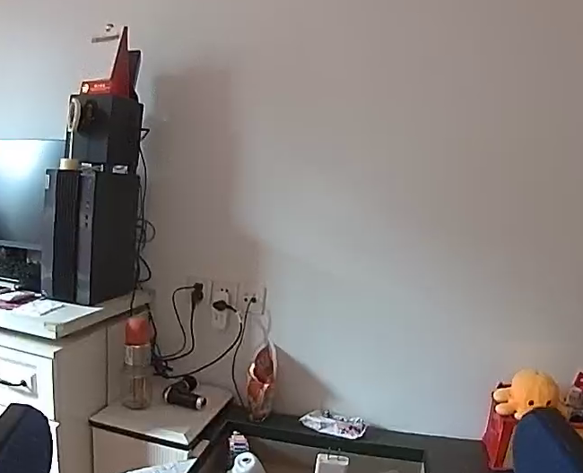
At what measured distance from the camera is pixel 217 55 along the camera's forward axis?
1698 mm

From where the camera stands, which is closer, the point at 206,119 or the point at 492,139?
the point at 492,139

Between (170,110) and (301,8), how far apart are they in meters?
0.532

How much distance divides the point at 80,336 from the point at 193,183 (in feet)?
2.021

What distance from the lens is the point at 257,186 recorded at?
1.684 metres

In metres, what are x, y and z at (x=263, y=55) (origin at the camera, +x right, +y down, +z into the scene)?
(-0.086, -0.566, 1.669)

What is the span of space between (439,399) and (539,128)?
0.875m

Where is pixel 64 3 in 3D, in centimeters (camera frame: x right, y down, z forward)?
(-84.0, -87.8, 181.1)

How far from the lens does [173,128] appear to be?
5.676 feet

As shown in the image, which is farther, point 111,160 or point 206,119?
point 206,119

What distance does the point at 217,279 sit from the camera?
1.718 meters

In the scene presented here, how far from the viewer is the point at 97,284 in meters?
1.471

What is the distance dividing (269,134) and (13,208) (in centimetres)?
88.1

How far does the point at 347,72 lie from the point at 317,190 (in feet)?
1.226

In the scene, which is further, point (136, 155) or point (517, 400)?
point (136, 155)

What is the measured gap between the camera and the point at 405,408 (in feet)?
5.320

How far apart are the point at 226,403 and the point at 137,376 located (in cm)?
31.1

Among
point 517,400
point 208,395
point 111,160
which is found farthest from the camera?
point 208,395

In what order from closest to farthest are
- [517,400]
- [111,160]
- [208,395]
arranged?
[517,400], [111,160], [208,395]

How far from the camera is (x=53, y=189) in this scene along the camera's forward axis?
1421 mm

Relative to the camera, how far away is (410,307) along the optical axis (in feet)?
5.282

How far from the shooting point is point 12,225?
167.9 cm

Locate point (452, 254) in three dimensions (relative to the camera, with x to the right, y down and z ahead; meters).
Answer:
(0.474, 0.052, 1.583)
